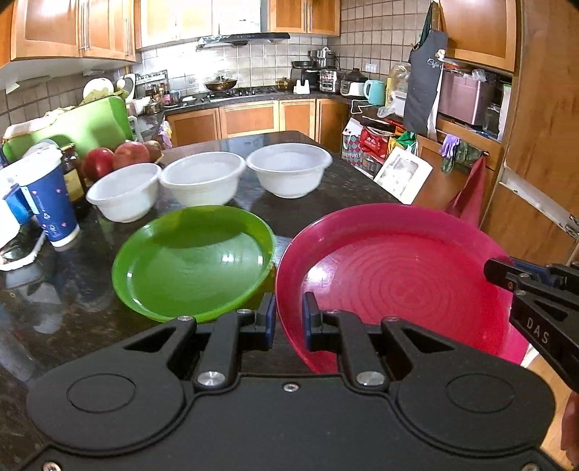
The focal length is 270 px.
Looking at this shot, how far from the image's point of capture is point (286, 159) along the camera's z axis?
46.1 cm

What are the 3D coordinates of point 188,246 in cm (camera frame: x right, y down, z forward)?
(-13.2, 1.4, 32.4)

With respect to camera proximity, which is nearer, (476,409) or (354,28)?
(476,409)

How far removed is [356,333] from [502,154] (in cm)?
153.2

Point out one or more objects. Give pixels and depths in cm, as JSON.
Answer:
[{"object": "magenta plate", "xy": [398, 282], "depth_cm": 19.0}]

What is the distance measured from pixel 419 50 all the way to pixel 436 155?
2.238 feet

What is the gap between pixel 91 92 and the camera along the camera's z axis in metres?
1.275

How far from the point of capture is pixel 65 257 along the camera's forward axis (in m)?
0.298

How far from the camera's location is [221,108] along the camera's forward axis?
2.366 metres

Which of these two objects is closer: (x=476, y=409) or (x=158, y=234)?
(x=476, y=409)

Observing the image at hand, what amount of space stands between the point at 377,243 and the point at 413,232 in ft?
0.126

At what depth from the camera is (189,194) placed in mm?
343

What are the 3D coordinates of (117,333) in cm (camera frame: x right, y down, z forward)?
(-17.5, 9.7, 21.5)

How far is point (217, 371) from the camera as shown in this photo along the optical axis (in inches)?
2.45

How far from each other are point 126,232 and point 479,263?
17.35 inches

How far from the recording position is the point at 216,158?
1.392 feet

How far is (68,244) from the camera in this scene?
1.057ft

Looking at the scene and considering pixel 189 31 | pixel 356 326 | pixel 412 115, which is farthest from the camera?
pixel 189 31
